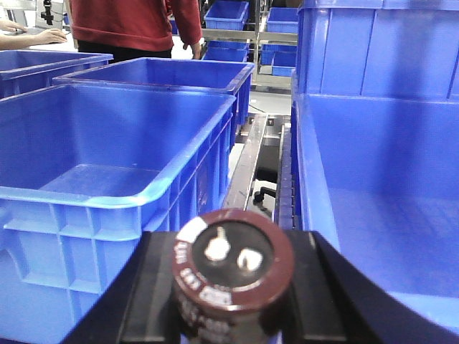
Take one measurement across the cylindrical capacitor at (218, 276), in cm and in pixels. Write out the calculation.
True size ≈ 2.7 cm
Edges: (173, 276), (291, 276)
Apparent size = 291 − 173 = 118 px
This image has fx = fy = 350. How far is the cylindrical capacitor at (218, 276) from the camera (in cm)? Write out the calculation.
Distance from the camera = focal length × true size ÷ apparent size = 350 × 2.7 ÷ 118 = 8.0 cm
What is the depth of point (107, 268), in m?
0.26
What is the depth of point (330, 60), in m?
0.55
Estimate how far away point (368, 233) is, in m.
0.50
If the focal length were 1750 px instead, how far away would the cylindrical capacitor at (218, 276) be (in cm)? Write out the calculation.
Distance from the camera = focal length × true size ÷ apparent size = 1750 × 2.7 ÷ 118 = 40.0 cm
